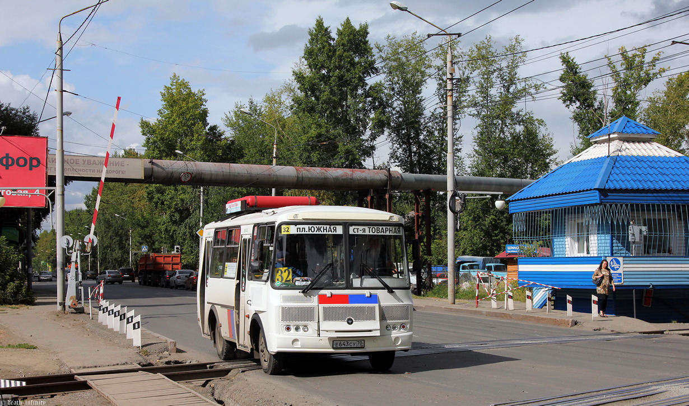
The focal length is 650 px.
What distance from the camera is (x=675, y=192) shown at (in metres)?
19.5

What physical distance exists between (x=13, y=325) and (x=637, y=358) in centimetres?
1639

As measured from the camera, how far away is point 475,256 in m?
50.3

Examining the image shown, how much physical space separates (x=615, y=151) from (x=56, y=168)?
19.3 m

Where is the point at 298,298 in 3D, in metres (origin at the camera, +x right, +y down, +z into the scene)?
(-0.68, 1.40, 9.55)

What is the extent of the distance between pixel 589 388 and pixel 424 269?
25.1 meters

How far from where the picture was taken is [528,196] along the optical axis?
2248 centimetres

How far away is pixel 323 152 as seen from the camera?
164 feet

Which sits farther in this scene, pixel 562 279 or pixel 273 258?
pixel 562 279

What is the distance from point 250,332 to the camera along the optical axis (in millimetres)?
10406

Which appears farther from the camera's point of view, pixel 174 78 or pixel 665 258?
pixel 174 78

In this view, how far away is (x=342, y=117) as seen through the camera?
51.5 meters

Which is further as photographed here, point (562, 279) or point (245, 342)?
point (562, 279)

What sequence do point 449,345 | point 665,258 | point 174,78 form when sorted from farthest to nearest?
point 174,78 > point 665,258 > point 449,345

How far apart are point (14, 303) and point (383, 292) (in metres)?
22.5

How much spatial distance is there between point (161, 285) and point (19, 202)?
2394 cm

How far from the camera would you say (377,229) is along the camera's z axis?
1021 cm

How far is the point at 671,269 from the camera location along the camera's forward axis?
19.1m

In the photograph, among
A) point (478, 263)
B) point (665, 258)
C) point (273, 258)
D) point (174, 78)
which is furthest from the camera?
point (174, 78)

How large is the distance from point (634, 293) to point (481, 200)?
31.7m

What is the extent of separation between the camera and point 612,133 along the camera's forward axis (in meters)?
22.0

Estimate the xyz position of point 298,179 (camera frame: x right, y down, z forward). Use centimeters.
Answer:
(-215, -109, 3050)

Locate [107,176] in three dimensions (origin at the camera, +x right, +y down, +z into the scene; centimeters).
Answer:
(-998, -112, 2730)
